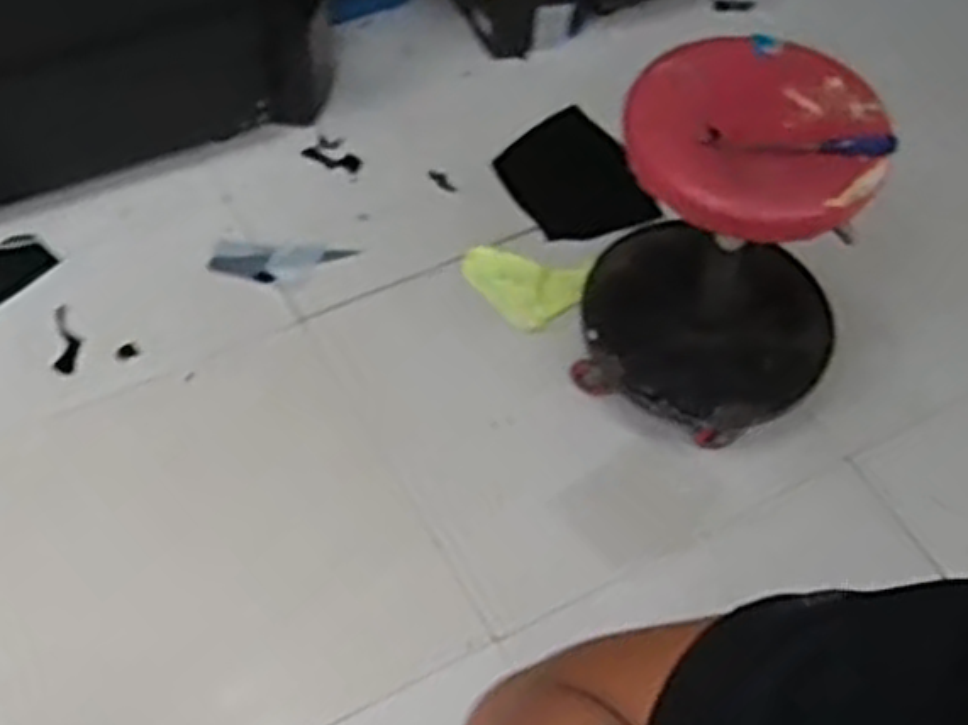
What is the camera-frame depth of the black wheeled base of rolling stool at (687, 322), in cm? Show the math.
Edge pixels: (581, 330), (835, 330)
Real span across the view ≈ 37.8 cm
Span in the image = 835 − 581 = 254 px
Focal length ≈ 1170 px
Depth = focal length × real span / span in the image = 1170 × 37.8 / 254 = 174.1 cm
